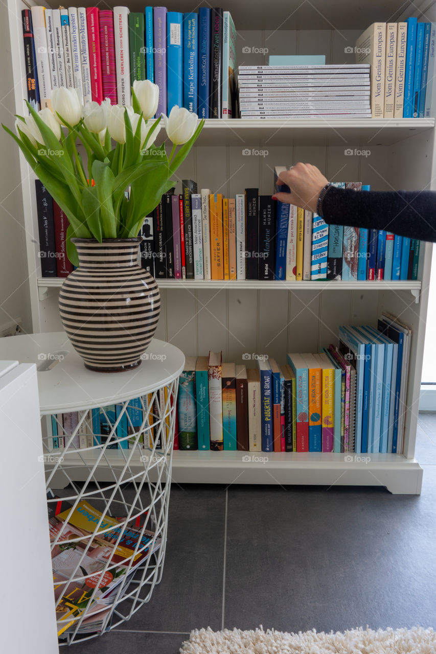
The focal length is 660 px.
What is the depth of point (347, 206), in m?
1.179
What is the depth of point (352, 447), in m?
1.504
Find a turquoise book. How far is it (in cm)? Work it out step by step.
Location: (202, 403)
Opposite edges: (201, 356), (203, 449)
Size in the image = sqrt((203 - 201)^2 + (449 - 356)^2) = 93 px
Actual size: about 21.0 cm
Depth = focal length * actual size / size in the image = 660 * 21.0 / 93 = 149.0 cm
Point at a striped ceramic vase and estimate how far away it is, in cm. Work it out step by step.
Location: (110, 305)
Opposite edges: (106, 239), (112, 371)
Size in the image = sqrt((112 - 106)^2 + (371 - 239)^2) = 132 px
Actual size: about 21.6 cm
Depth = focal length * actual size / size in the image = 660 * 21.6 / 132 = 108.0 cm
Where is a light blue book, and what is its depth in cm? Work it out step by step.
Location: (387, 390)
Opposite edges: (386, 336), (387, 451)
Size in the image = sqrt((387 - 386)^2 + (451 - 336)^2) = 115 px
Actual size: about 25.5 cm
Depth = focal length * actual size / size in the image = 660 * 25.5 / 115 = 146.3 cm
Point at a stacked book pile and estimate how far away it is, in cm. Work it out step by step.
Location: (304, 91)
Opposite edges: (239, 91), (368, 91)
Size in the image = 368 - 239 = 129 px
Actual size: about 26.2 cm
Depth = focal length * actual size / size in the image = 660 * 26.2 / 129 = 134.0 cm
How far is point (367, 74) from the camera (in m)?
1.335
